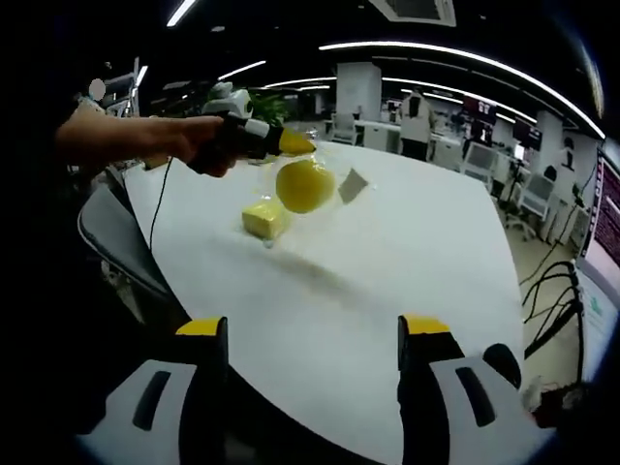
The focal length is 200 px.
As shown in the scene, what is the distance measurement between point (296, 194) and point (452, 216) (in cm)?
45.5

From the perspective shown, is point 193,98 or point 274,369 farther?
point 193,98

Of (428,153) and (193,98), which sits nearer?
(428,153)

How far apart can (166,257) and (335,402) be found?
38.9 centimetres

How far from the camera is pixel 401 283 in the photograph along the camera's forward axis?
0.957ft

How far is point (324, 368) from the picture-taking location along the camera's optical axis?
0.619 ft

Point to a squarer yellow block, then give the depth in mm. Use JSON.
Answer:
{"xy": [263, 219], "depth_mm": 376}

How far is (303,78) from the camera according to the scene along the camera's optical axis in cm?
473.1

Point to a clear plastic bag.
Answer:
(341,186)

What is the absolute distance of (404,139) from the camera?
7.777ft

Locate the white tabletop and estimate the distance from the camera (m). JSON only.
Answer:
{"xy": [387, 262], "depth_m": 0.333}

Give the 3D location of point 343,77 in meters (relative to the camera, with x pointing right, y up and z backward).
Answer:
(0.850, 4.113, -4.428)

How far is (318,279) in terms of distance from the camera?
0.999 ft

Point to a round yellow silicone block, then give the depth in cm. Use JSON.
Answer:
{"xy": [304, 186], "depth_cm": 26.3}

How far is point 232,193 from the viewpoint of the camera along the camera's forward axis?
58.2cm

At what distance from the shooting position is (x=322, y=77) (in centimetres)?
461.6

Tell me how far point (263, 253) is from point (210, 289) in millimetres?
115

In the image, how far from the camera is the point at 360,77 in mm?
4216

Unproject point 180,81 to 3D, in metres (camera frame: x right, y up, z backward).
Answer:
(-3.456, 3.872, -3.483)

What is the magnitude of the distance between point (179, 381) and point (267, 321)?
0.686 ft

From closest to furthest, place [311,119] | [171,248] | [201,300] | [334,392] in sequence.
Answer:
[334,392], [201,300], [171,248], [311,119]
